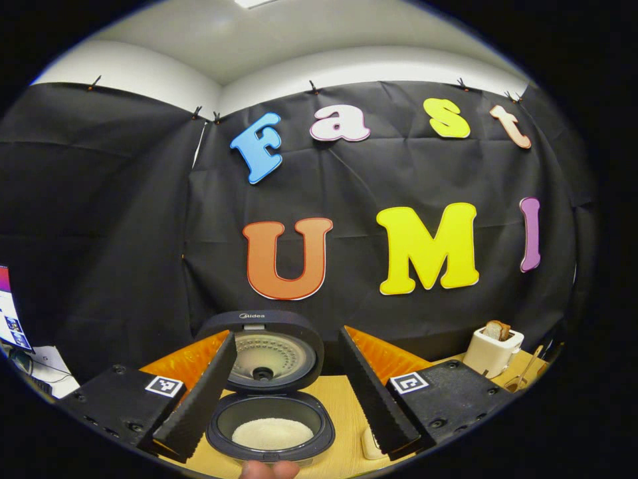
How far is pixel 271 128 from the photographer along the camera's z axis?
2.538 ft

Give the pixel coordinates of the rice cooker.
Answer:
(270, 418)

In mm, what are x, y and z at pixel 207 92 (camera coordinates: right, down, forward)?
(-971, -1590, 1287)

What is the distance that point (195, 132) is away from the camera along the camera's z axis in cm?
81.1

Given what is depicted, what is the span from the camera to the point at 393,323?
1.849 feet

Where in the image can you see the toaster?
(490,351)

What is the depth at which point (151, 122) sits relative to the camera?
55.3 centimetres

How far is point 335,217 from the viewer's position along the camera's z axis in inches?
26.03

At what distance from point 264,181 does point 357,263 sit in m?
0.48

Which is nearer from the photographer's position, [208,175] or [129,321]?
[129,321]

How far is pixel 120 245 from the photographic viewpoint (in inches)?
19.16

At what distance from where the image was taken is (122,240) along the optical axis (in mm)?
494

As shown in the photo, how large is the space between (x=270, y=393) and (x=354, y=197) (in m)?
0.64

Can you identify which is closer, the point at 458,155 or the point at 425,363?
the point at 425,363

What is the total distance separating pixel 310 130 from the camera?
0.72 m

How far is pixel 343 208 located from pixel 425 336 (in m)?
0.53

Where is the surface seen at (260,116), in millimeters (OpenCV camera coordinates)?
(-250, -662, 804)

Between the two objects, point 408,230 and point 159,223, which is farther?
point 159,223

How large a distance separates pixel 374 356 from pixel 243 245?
70.0cm
